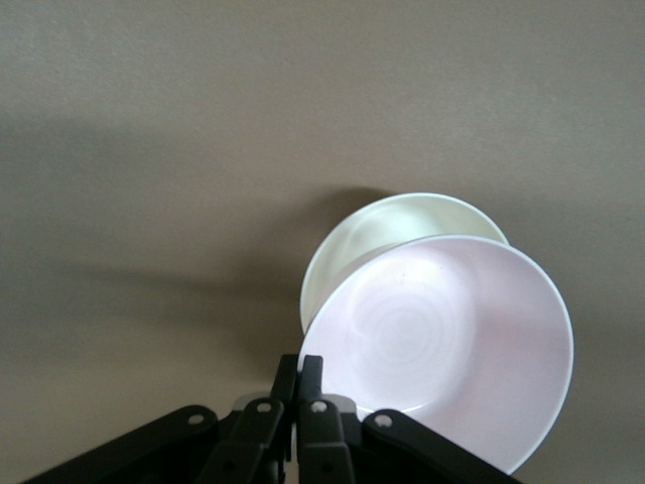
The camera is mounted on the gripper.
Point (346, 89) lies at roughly 21.4cm from the camera.
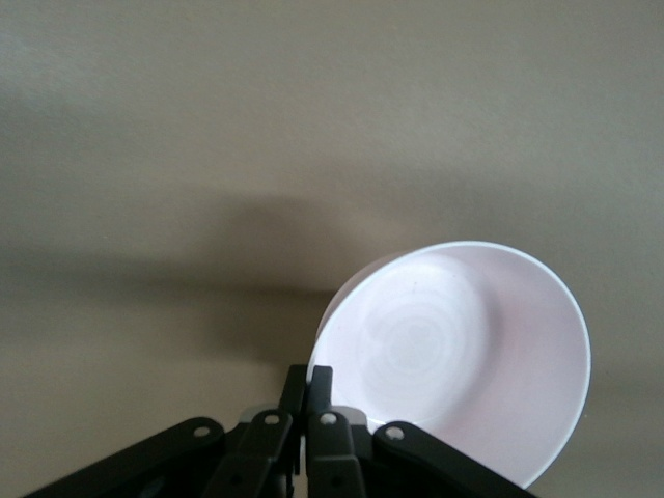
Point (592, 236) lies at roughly 31.7cm from the camera.
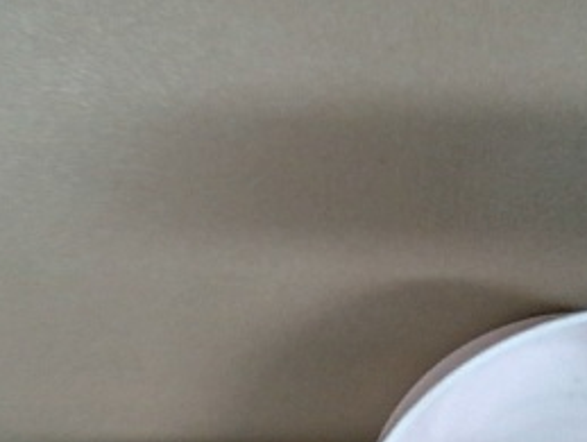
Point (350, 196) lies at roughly 21.5cm from the camera.
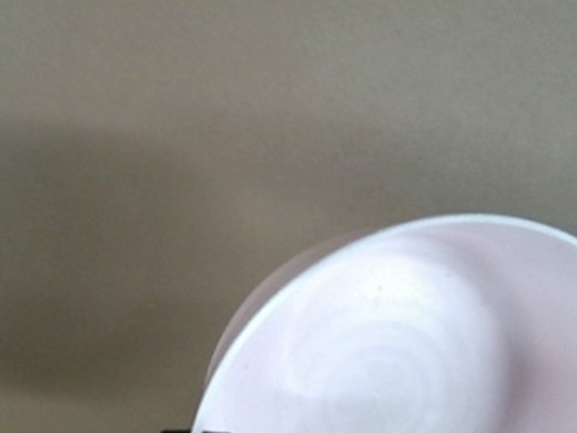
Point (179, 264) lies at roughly 32.1cm from the camera.
